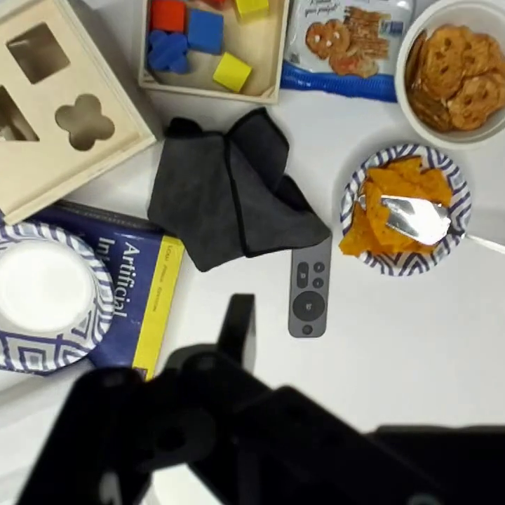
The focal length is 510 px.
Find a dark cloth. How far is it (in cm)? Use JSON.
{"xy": [215, 200], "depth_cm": 52.5}
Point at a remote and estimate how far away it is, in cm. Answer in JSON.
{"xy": [308, 295], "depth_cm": 61.3}
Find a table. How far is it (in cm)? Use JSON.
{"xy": [422, 315], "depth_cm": 64.7}
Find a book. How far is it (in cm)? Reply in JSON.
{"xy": [160, 301], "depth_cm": 55.2}
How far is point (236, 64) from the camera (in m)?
0.509
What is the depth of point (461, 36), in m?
0.541
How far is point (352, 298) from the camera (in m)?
0.628
